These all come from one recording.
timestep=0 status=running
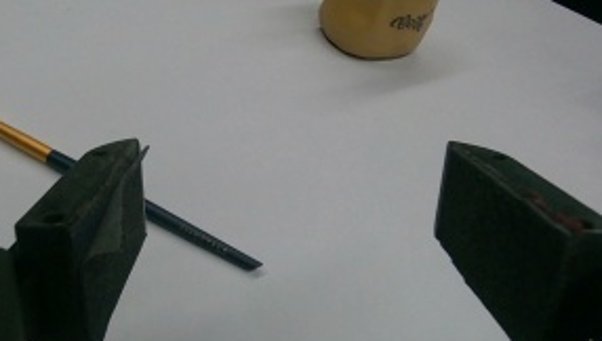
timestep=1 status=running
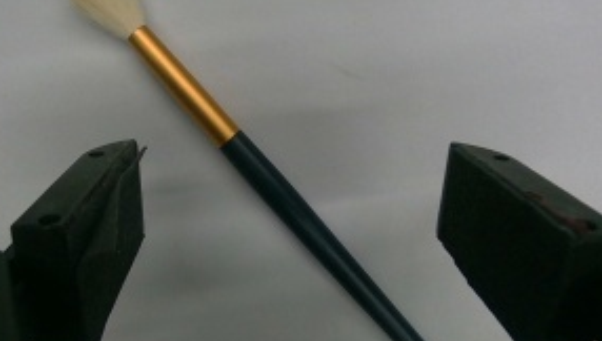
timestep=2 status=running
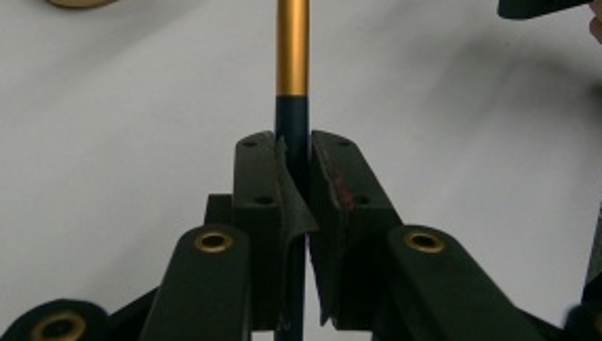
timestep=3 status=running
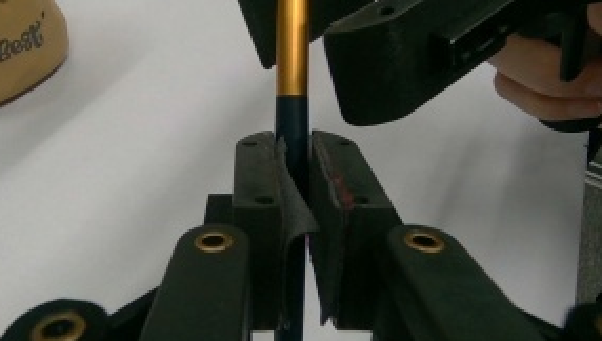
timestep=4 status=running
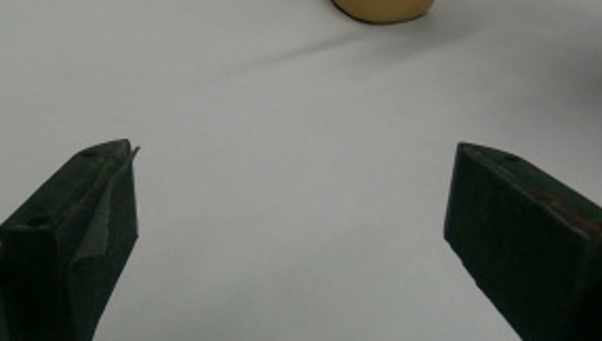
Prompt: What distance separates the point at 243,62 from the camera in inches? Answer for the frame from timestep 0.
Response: 12.2 in

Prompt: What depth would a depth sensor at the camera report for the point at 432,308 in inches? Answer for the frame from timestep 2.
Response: 2.3 in

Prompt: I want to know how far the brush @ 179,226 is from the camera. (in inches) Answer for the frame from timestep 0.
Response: 7.6 in

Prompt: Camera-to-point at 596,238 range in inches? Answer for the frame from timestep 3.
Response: 43.2 in

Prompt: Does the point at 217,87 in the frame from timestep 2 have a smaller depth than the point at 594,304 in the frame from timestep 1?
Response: no

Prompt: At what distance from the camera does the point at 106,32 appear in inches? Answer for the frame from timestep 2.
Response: 9.5 in

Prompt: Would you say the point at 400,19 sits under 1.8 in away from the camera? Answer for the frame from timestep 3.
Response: no

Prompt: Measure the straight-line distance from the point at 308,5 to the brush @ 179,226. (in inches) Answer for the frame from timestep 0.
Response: 10.9 in

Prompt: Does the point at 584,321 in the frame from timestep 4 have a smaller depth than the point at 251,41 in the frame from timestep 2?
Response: yes

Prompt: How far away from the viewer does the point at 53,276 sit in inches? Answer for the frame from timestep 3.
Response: 7.1 in

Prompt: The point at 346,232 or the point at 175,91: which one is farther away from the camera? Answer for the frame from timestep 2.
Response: the point at 175,91

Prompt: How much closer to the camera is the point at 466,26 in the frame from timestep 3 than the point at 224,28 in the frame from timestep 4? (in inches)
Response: 7.9 in

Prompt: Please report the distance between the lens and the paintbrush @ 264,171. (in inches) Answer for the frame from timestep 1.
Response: 4.7 in

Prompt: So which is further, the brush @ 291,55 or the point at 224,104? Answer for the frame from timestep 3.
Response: the point at 224,104

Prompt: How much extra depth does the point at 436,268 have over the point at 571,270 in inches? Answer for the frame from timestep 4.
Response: 4.9 in

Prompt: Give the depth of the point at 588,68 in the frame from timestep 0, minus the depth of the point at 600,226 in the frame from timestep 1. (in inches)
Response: 14.5 in

